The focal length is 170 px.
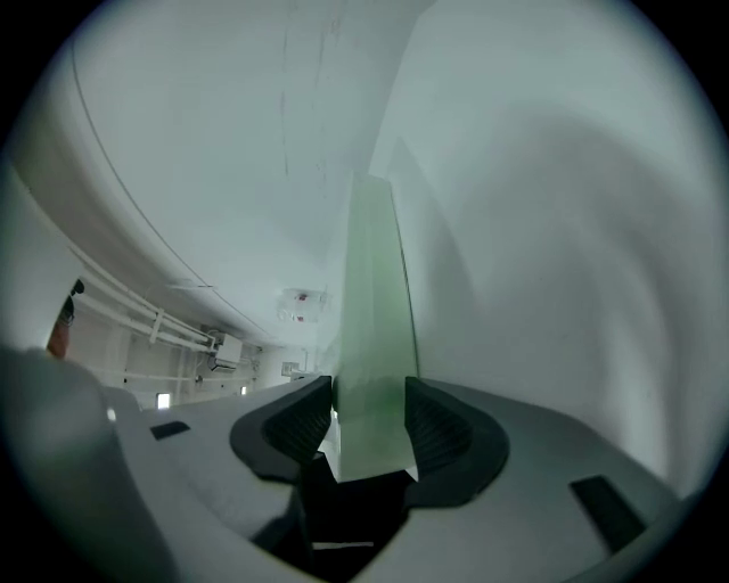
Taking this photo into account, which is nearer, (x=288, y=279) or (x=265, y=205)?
(x=265, y=205)

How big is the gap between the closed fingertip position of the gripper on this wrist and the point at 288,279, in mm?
1358

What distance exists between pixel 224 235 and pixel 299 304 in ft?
2.706

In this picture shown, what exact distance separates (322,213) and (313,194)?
4.45 inches

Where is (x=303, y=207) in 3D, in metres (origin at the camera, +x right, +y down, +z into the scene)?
(-0.290, -0.382, 0.724)

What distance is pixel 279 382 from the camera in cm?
450.9

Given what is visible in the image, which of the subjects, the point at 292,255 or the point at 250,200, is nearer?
the point at 250,200

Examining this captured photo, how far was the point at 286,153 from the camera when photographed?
48.7 cm

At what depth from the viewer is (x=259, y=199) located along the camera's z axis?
65.1cm

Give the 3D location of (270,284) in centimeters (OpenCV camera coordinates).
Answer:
(-82.5, -5.2, 136.7)

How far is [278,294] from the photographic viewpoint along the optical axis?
1552 millimetres

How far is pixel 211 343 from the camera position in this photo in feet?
6.787

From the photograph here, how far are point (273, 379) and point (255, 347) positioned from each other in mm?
1112

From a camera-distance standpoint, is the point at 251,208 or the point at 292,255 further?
the point at 292,255

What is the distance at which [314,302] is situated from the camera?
150.8cm

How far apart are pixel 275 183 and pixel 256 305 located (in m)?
1.616

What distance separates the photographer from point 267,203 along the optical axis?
2.215 ft

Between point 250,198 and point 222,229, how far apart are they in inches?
12.50

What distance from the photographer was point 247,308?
1856mm

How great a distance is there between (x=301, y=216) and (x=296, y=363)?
525.2 cm

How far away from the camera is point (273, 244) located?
0.930 meters

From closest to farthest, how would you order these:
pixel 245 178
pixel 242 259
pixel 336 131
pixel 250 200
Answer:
pixel 336 131 < pixel 245 178 < pixel 250 200 < pixel 242 259

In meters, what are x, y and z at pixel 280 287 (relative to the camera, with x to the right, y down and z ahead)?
(-0.758, -0.023, 1.429)

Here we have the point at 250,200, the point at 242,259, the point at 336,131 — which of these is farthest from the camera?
the point at 242,259

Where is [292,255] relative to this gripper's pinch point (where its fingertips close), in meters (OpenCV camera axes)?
(-0.469, -0.276, 0.934)
